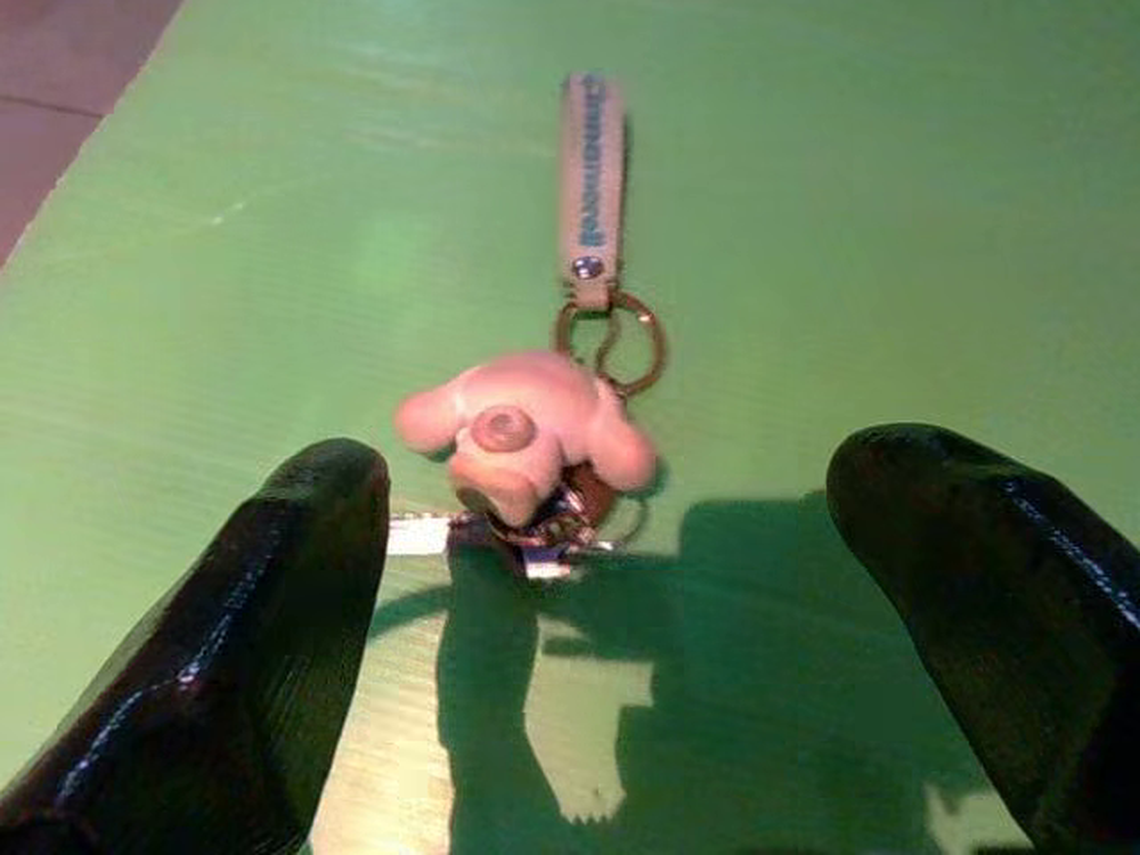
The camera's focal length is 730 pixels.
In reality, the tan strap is 1.4cm wide.
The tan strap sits 17.8cm from the camera.
